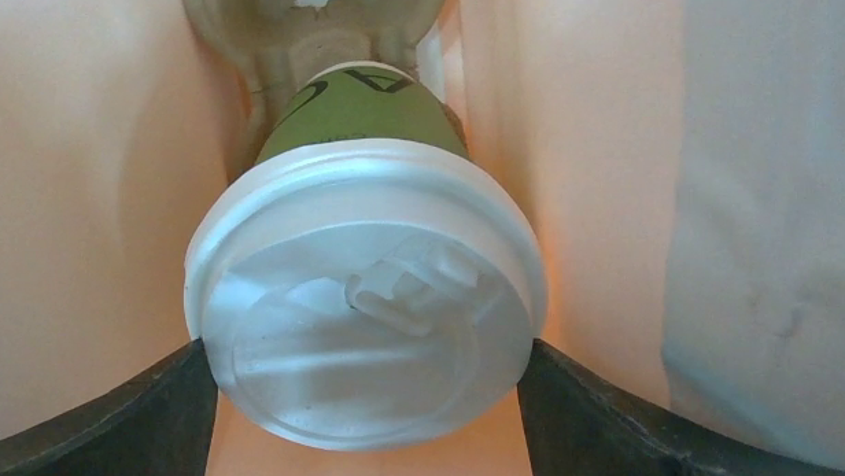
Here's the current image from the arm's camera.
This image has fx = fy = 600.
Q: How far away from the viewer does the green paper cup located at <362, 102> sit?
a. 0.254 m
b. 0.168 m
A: b. 0.168 m
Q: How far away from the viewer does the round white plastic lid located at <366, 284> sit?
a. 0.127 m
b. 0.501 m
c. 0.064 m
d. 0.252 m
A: a. 0.127 m
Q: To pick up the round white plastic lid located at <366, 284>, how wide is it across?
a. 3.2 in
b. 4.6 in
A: a. 3.2 in
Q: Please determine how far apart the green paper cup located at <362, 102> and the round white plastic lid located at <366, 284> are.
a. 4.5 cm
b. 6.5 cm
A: b. 6.5 cm
